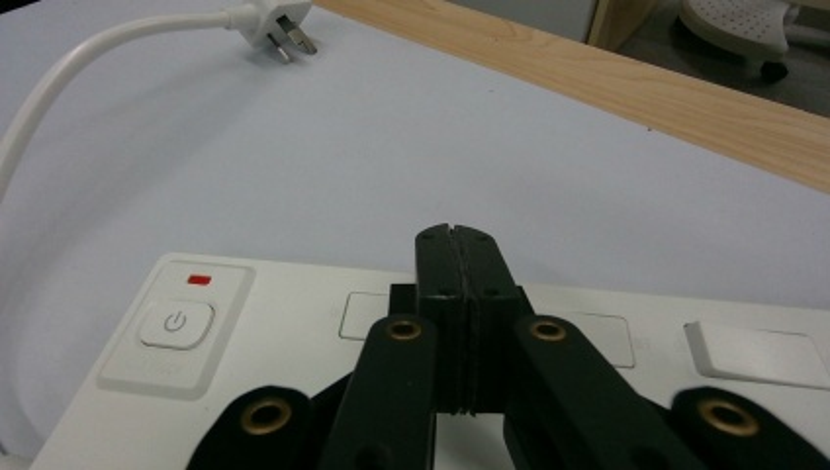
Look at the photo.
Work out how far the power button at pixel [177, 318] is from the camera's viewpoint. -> 11.3cm.
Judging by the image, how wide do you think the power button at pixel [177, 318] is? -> 1.7cm.
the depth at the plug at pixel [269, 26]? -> 23.2cm.
